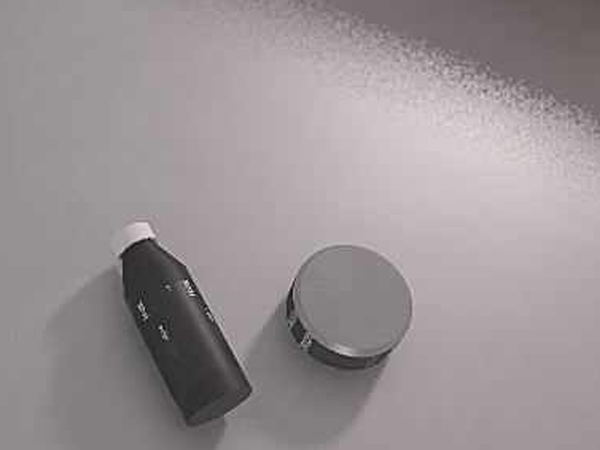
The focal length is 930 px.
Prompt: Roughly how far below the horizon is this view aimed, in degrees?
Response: 59°.

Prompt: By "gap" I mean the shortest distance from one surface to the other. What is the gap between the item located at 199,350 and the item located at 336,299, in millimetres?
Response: 52 millimeters.

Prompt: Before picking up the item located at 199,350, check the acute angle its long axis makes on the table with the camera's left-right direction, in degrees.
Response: 60°.

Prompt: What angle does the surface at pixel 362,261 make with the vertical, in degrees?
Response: 90°.

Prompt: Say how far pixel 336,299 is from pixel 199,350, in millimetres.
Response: 107 millimeters.

